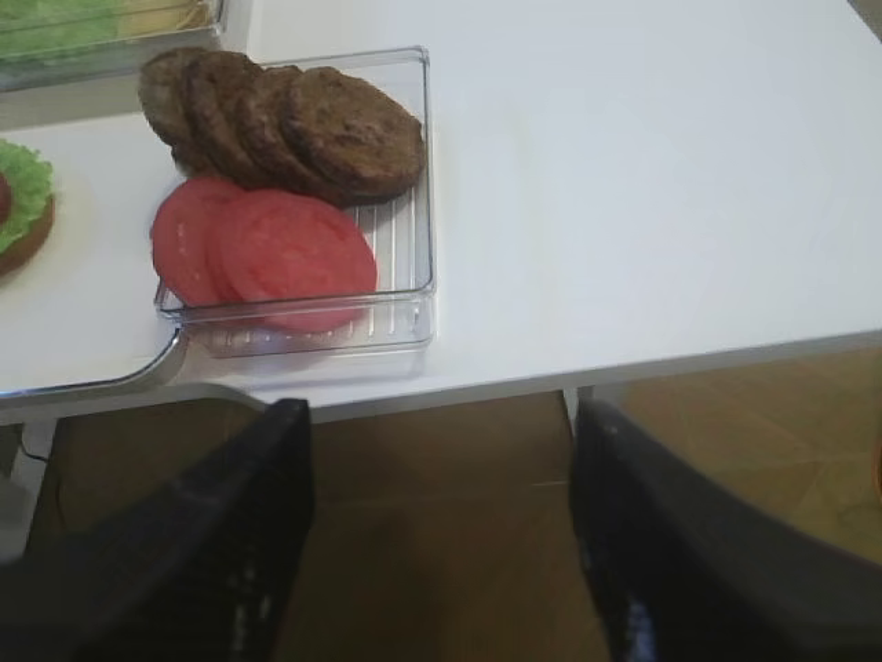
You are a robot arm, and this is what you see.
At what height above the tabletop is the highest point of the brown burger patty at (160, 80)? roughly 9 cm
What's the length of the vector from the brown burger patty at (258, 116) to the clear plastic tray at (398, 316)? roughly 13 cm
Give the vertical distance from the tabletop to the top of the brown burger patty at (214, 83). roughly 8 cm
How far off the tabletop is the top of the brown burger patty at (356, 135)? roughly 6 cm
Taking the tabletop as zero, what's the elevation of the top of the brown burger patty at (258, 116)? roughly 7 cm
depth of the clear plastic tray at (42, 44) roughly 47 cm
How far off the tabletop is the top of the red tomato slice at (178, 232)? roughly 6 cm
